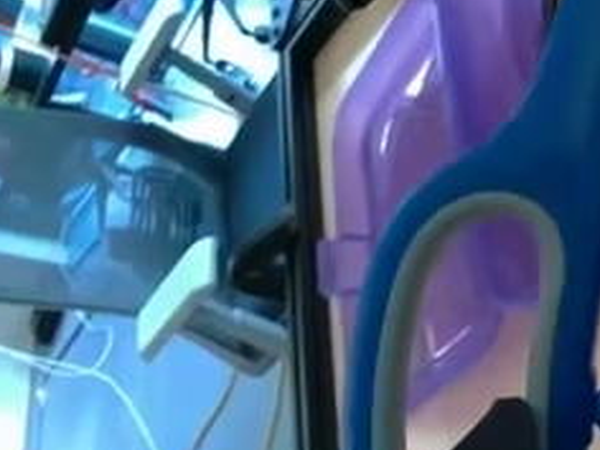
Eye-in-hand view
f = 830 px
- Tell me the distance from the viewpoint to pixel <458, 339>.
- Approximately 36.9 cm
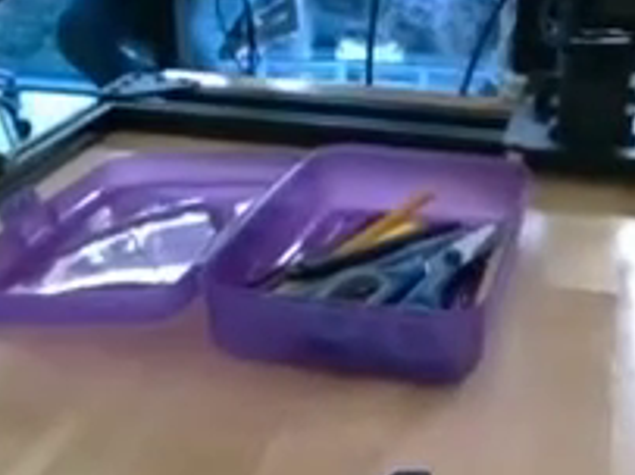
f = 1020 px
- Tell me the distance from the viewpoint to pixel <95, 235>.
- Approximately 62.0 cm
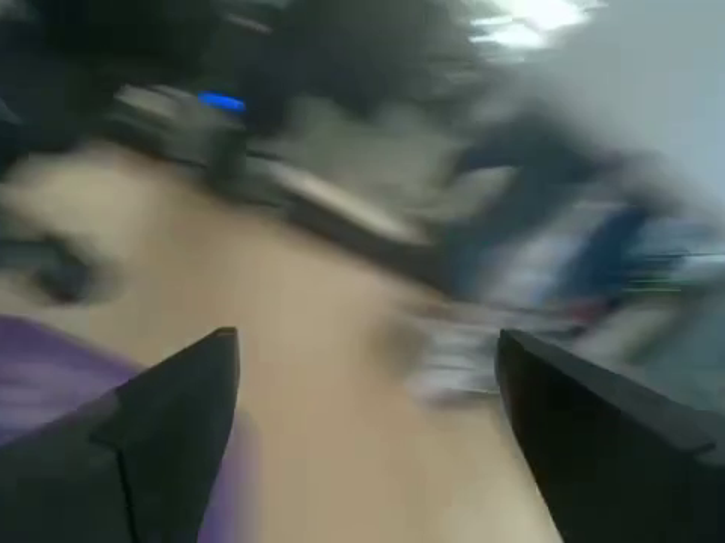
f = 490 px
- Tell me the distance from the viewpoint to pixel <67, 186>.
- Approximately 38.2 cm
